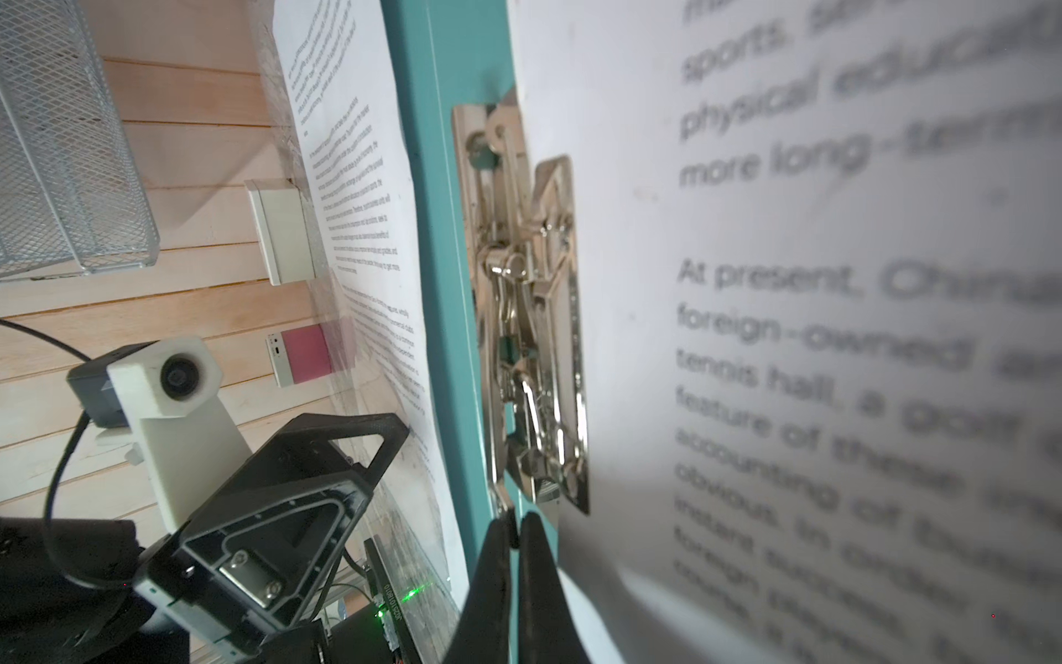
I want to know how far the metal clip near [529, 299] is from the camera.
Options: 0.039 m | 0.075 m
0.075 m

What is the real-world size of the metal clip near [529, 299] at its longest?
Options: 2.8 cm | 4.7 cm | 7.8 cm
7.8 cm

